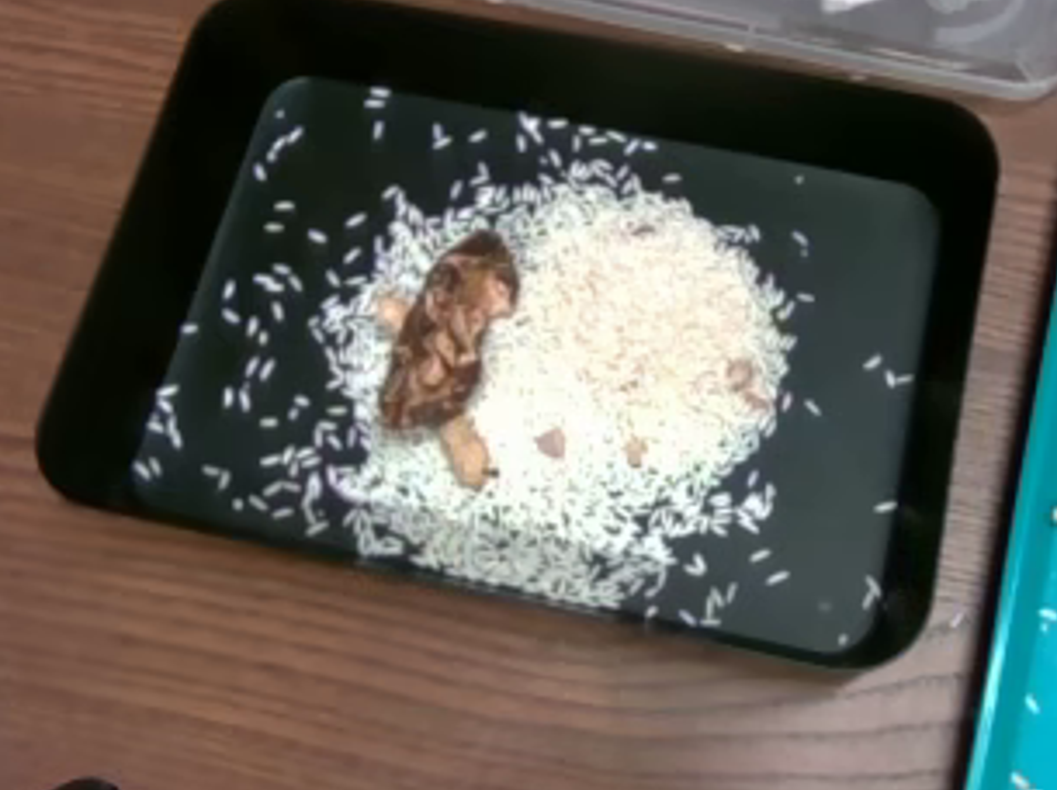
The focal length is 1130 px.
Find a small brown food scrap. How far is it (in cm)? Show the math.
Position in the image: (473, 289)
Edge pixels: (408, 428), (491, 234)
Span in the image = sqrt((491 - 408)^2 + (428 - 234)^2) = 211 px
Actual span: about 7.1 cm
Distance = focal length * actual span / span in the image = 1130 * 7.1 / 211 = 38.0 cm
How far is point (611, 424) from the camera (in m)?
0.367
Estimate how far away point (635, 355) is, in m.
0.373
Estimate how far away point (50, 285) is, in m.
0.391
